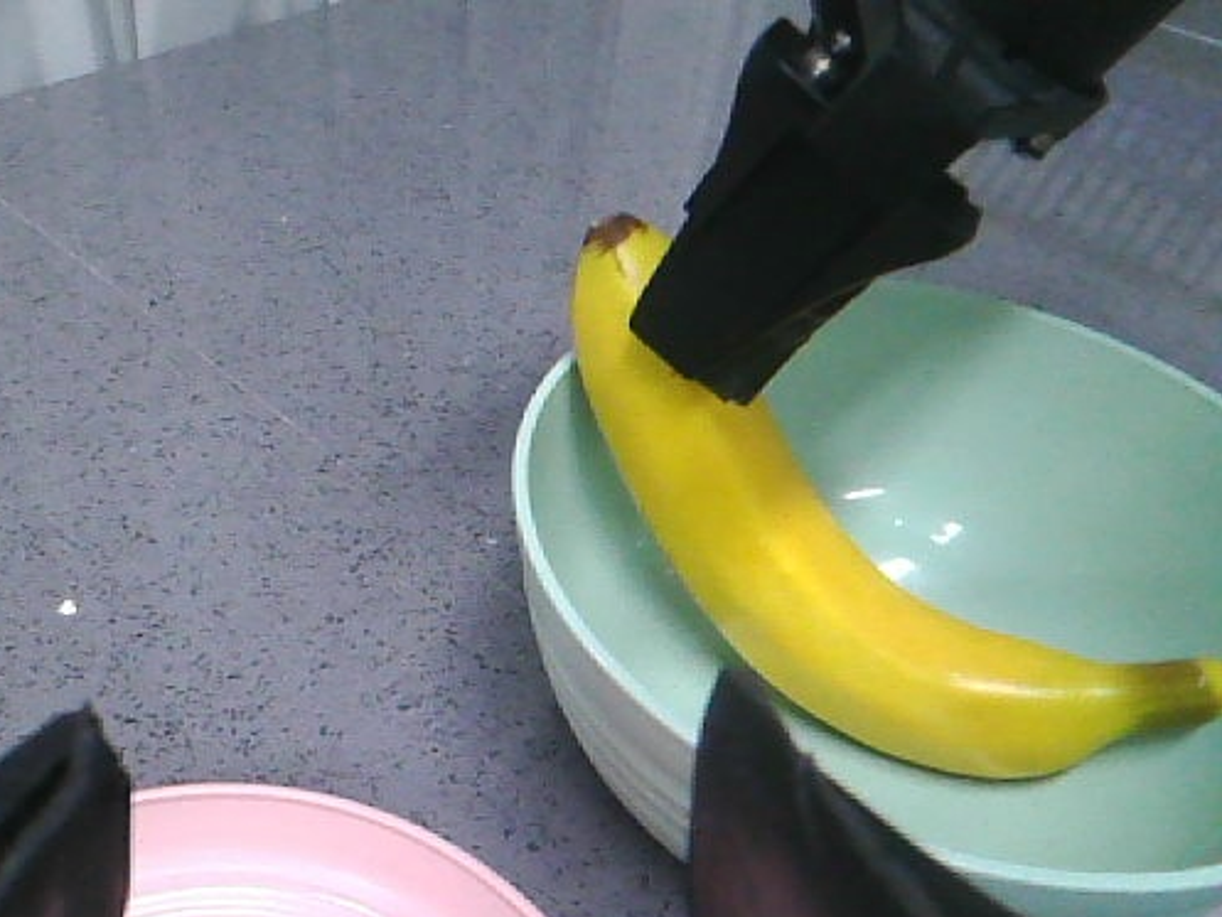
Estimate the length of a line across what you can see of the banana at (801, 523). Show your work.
Real span: about 16.2 cm
Opposite edges: (576, 352), (1097, 748)
Span in the image = sqrt((1097 - 576)^2 + (748 - 352)^2) = 654 px
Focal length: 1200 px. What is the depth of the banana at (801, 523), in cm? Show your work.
Depth = focal length * real span / span in the image = 1200 * 16.2 / 654 = 29.7 cm
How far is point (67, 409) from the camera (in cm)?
44.3
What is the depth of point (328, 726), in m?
0.342
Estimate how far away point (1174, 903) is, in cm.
21.2
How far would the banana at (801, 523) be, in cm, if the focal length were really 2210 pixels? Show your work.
Depth = focal length * real span / span in the image = 2210 * 16.2 / 654 = 54.7 cm
